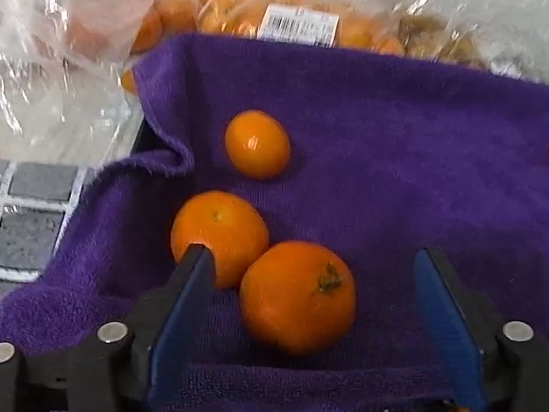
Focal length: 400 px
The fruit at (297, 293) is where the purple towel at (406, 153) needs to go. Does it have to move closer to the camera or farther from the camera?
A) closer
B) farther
A) closer
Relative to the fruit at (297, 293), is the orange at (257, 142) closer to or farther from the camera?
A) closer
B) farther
B) farther
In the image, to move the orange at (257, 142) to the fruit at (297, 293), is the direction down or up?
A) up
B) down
B) down
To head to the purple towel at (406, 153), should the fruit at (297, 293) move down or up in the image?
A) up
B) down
A) up
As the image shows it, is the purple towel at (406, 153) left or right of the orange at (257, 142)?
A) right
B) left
A) right
